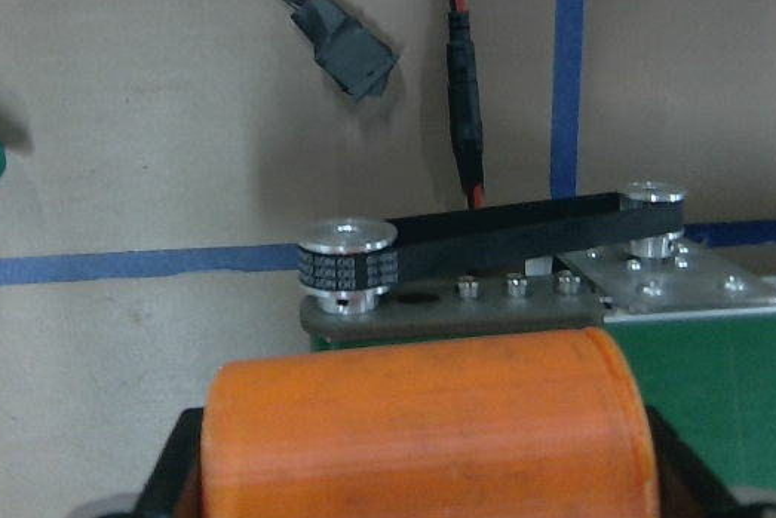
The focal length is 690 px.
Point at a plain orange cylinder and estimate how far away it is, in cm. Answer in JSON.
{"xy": [509, 432], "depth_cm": 11.0}
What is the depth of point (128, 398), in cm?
26.1
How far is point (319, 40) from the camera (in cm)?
22.4
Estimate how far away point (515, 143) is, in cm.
25.0
